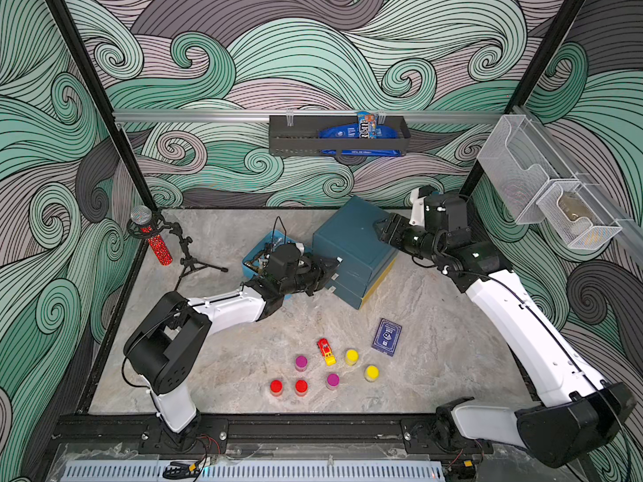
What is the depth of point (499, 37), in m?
0.82
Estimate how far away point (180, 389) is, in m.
0.56
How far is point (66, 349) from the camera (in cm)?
80.2
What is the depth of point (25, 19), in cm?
68.5
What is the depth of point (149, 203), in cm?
122.7
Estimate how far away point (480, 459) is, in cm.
70.8
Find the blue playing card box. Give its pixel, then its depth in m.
(387, 335), 0.891 m
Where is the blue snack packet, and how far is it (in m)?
(344, 130), 0.941 m
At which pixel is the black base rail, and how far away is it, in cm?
(205, 434), 73.7 cm
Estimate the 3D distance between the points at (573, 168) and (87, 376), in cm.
133.8
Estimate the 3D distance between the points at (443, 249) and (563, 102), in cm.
60.1
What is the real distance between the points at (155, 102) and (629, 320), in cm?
126.4
